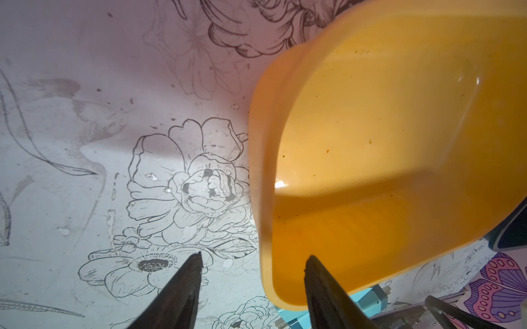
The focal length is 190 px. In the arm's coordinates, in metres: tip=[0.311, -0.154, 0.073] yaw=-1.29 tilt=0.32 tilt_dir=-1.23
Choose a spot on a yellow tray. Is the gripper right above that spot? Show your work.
Yellow tray: at (388, 112)
Going straight down, the gripper lands at: (230, 194)
Error right in the picture ≈ 0.140 m
Error up in the picture ≈ 0.053 m
Picture right, in the arm's axes = (cos(yaw), sin(yaw)) = (cos(-1.29), sin(-1.29)) = (0.277, -0.961)
Picture up, in the arm's axes = (-sin(yaw), cos(yaw)) = (0.961, 0.277)
Move = error right · picture right + error up · picture up = 0.140 · (0.277, -0.961) + 0.053 · (0.961, 0.277) = (0.090, -0.120) m
Goal = tip + move = (0.311, -0.154) + (0.090, -0.120) = (0.401, -0.274) m
Distance to move = √(0.090² + (-0.120)²) = 0.150 m
Lined up (within 0.02 m)? 0.150 ≥ 0.02, so no
